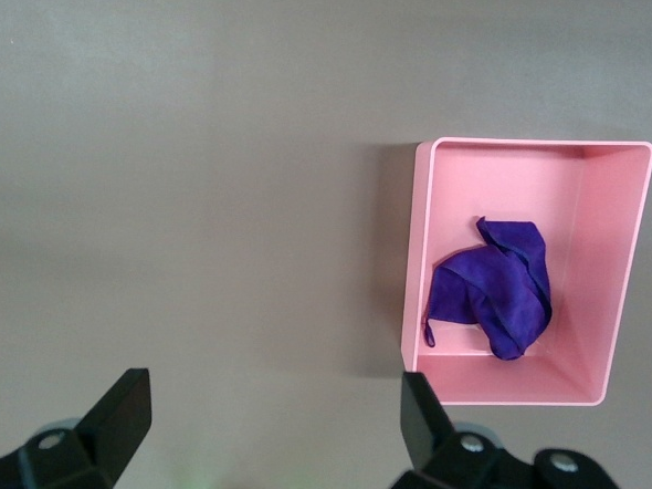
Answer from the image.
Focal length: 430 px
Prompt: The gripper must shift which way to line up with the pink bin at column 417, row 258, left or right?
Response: Right.

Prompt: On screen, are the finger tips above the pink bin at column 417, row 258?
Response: No.

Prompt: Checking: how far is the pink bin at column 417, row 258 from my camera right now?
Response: 0.522 m.

